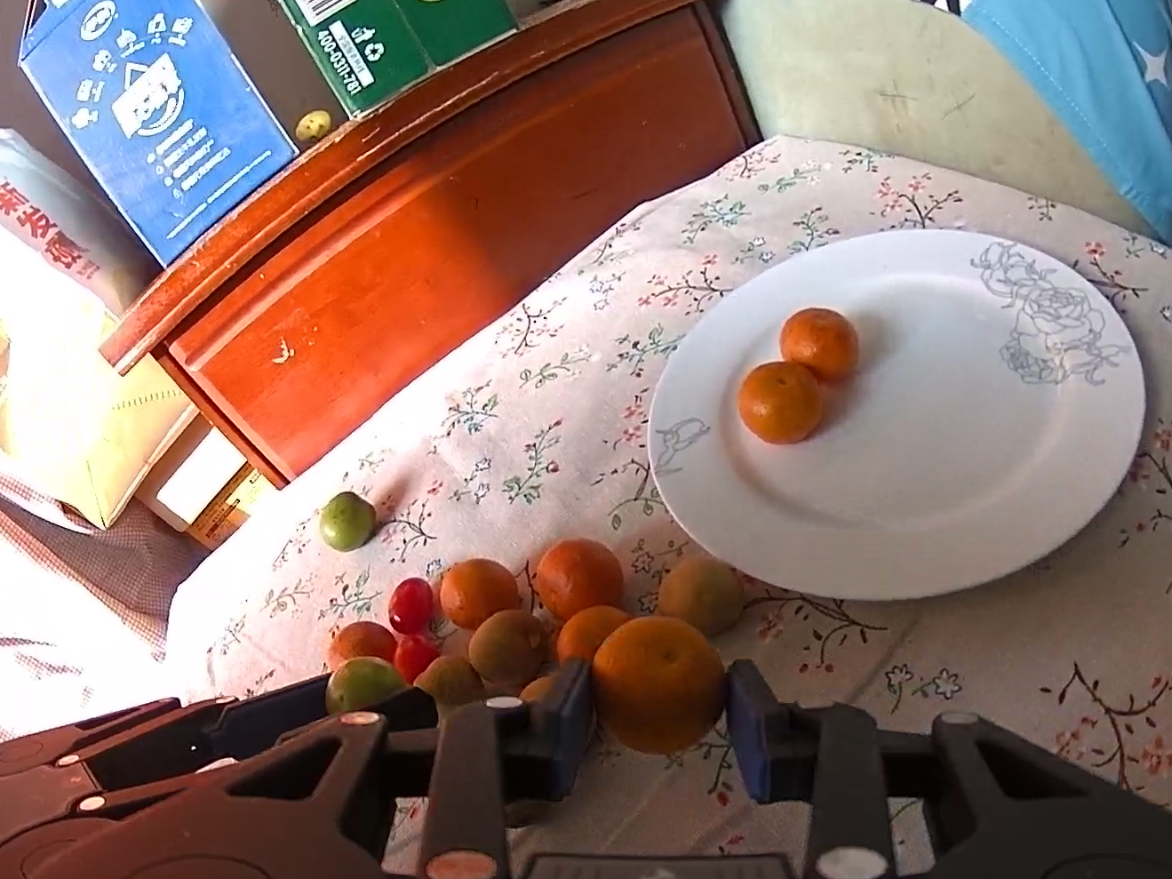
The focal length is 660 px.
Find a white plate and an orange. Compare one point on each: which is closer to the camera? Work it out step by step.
White plate: pixel (987, 424), depth ≈ 22.2 cm
Orange: pixel (657, 676), depth ≈ 12.9 cm
Comparison: 12.9 < 22.2
Answer: orange
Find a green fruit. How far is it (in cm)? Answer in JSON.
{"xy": [346, 520], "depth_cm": 32.3}
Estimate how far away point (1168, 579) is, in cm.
16.4
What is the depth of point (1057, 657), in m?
0.170
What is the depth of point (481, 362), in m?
0.403
